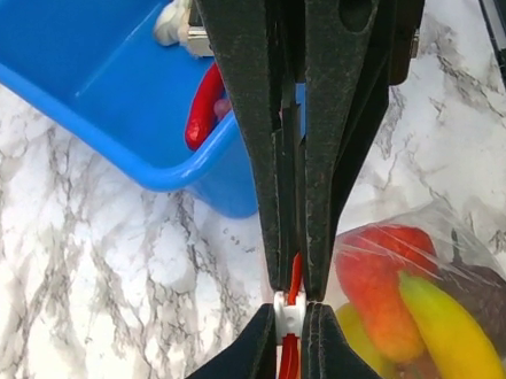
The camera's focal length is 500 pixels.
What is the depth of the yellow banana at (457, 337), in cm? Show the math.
True span ~ 3.0 cm
Edge pixels: (429, 351), (481, 327)
Span in pixels = sqrt((481 - 429)**2 + (351 - 327)**2) = 57 px
Depth = focal length * true span / span in pixels = 500 * 3.0 / 57 = 26.3 cm
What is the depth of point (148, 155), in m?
0.537
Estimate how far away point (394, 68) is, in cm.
16.6
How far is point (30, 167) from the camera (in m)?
0.593
